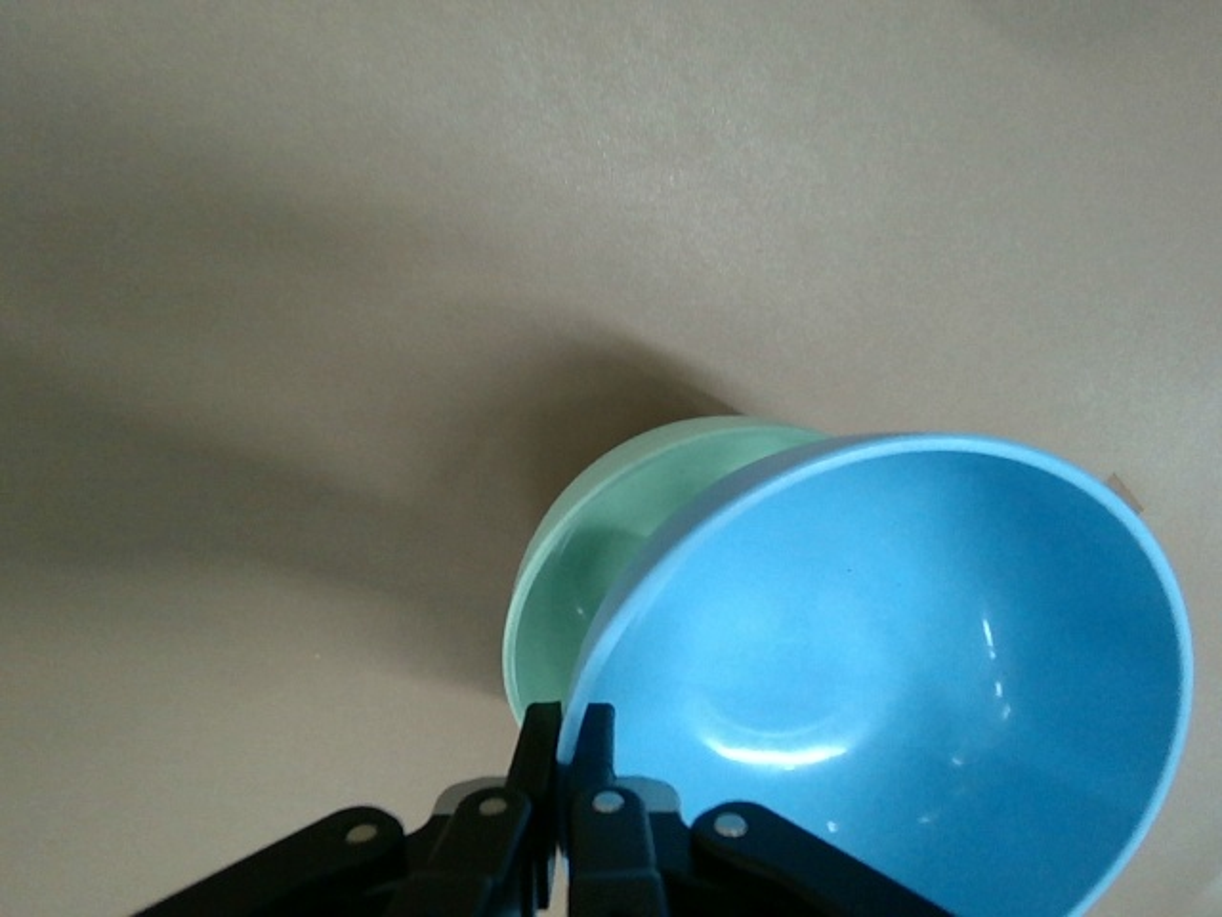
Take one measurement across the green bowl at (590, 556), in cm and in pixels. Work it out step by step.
True size ≈ 9.6 cm
Opposite edges: (503, 661), (739, 417)
Apparent size = sqrt((739 - 503)^2 + (661 - 417)^2) = 339 px
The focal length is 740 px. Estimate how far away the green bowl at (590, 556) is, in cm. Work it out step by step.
Depth = focal length * true size / apparent size = 740 * 9.6 / 339 = 21.0 cm
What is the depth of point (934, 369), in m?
0.265
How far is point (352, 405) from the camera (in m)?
0.223
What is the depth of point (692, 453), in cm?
20.8
